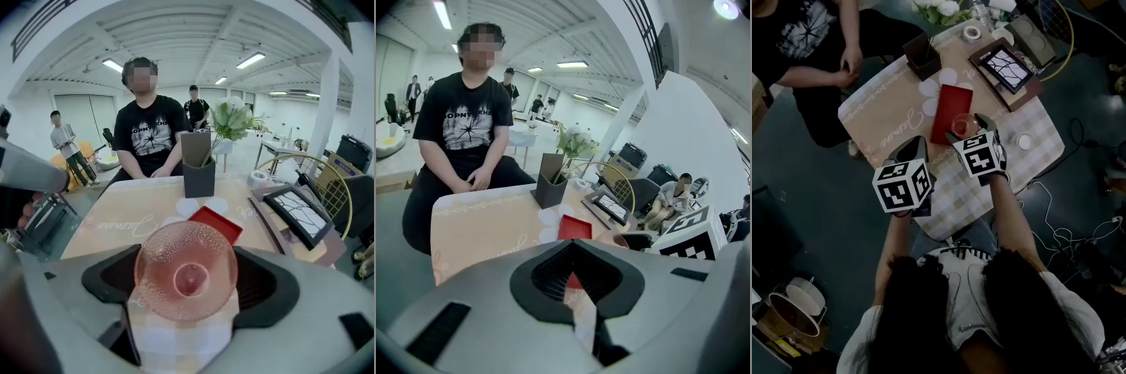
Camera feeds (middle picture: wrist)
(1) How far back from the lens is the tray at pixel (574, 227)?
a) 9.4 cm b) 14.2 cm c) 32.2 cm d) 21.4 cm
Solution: c) 32.2 cm
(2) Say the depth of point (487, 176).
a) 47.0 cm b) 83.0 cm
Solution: a) 47.0 cm
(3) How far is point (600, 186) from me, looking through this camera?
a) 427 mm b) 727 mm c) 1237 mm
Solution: b) 727 mm
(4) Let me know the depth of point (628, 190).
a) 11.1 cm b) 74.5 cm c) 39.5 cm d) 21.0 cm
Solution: b) 74.5 cm
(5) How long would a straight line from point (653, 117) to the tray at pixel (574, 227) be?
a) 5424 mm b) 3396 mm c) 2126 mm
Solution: b) 3396 mm
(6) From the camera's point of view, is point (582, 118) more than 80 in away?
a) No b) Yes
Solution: b) Yes
